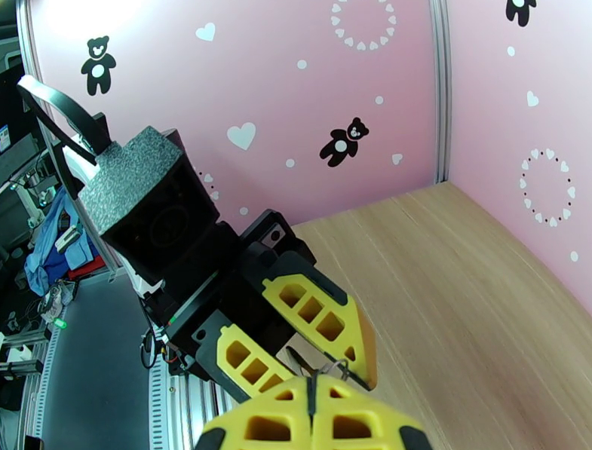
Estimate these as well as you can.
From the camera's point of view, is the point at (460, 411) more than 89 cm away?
Nope.
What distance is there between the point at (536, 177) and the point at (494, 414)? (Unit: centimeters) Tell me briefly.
Best guess: 49.4 cm.
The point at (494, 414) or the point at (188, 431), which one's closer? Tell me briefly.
The closer one is the point at (494, 414).
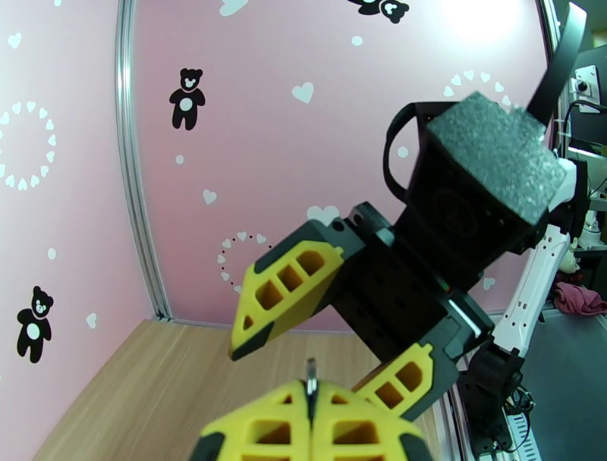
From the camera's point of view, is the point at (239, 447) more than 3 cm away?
Yep.
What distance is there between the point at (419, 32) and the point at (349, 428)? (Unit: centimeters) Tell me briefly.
Best guess: 68.4 cm.
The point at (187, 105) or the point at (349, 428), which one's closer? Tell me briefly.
The closer one is the point at (349, 428).
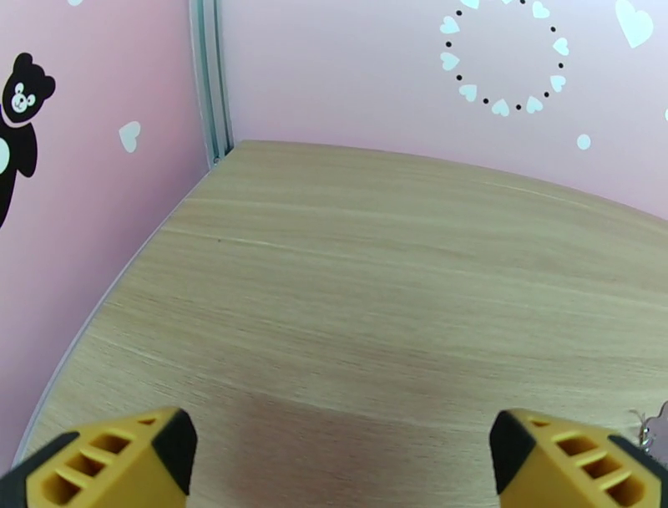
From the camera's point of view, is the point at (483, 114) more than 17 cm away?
Yep.
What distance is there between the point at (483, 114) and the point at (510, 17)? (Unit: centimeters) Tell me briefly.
Best guess: 13.7 cm.
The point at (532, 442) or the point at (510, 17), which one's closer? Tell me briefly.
The closer one is the point at (532, 442).
